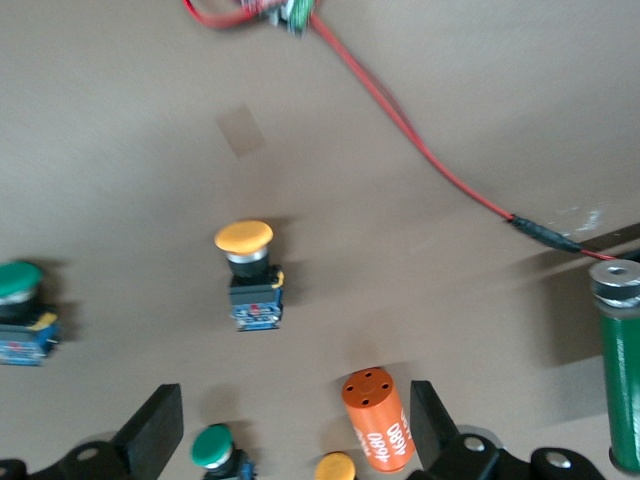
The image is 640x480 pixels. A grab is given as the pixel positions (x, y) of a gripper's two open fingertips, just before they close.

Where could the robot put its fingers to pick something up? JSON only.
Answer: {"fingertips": [[219, 276], [297, 267]]}

